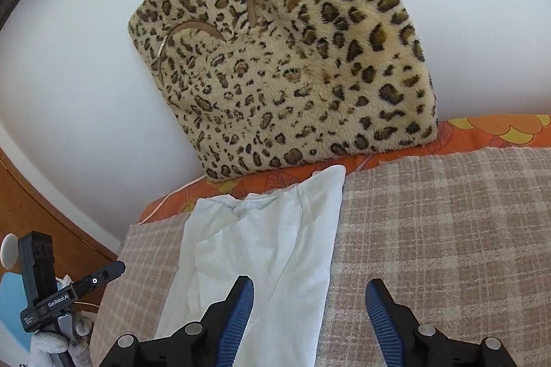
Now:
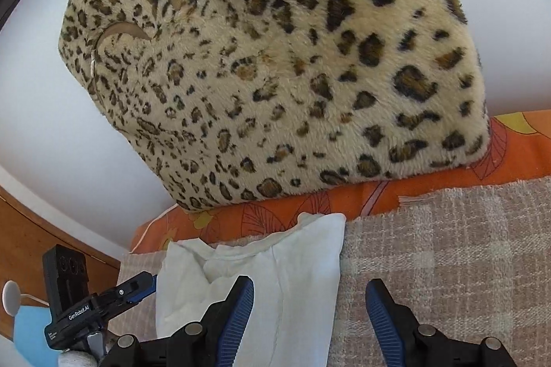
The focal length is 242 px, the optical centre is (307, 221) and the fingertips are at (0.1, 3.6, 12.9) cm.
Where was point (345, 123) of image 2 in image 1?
[350, 114]
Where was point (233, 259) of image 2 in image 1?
[261, 201]
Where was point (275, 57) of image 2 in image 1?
[313, 71]
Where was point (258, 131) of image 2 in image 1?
[293, 116]
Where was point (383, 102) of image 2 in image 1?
[373, 103]
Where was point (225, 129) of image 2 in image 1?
[269, 112]
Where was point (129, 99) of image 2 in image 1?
[191, 80]
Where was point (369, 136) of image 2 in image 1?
[363, 123]
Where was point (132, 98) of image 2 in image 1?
[195, 80]
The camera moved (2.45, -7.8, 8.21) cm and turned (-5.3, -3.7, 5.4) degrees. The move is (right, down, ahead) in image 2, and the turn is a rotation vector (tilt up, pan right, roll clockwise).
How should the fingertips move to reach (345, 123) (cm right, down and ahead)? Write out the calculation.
Match in image 1: (350, 114)
Lens distortion: too large to triangulate
Estimated depth: about 13.7 cm
Right of the camera: about 2.3 cm
Down from the camera: about -5.9 cm
Offset = (right, down, depth) - fingertips = (2.3, -5.9, 13.7) - (0.1, 3.6, 12.9) = (2.2, -9.5, 0.8) cm
Is that point where the fingertips would close? no
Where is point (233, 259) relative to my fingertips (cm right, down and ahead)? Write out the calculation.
Match in image 1: (261, 201)
Lens distortion: small
Without the rotation = (261, 201) rotated by (5.3, 3.7, -5.4) degrees = (274, 182)
Disparity in y = 182 - 259 = -77 px
Pixels from centre = 182 - 221 = -39 px
Depth = (focal length * move down - pixels from centre * move ahead) / disparity = (242 * (-7.8) - (-39) * 8.21) / (-77) = (-1887.6 - (-320.19)) / (-77) = -1567.41 / (-77) = 20.4 cm
Right of the camera: about -6.5 cm
Down from the camera: about 3.4 cm
Offset = (right, down, depth) - fingertips = (-6.5, 3.4, 20.4) - (0.1, 3.6, 12.9) = (-6.6, -0.2, 7.5) cm
Is that point where the fingertips would close? no
